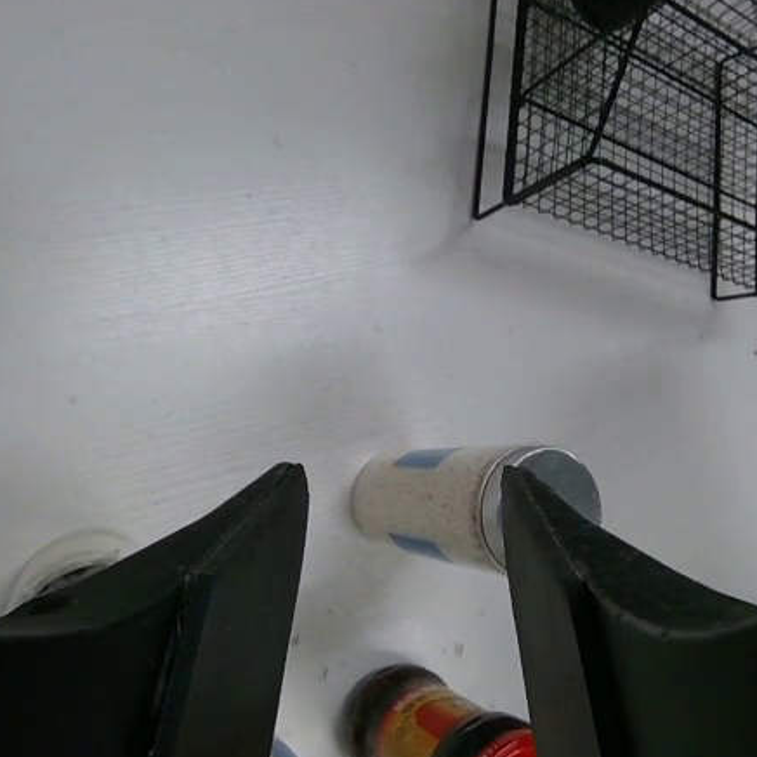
> Which direction, left or right, aligns the end effector with the red-lidded jar at x=447, y=754?
Right
> Depth of the red-lidded jar at x=447, y=754 from the viewer?
30 cm
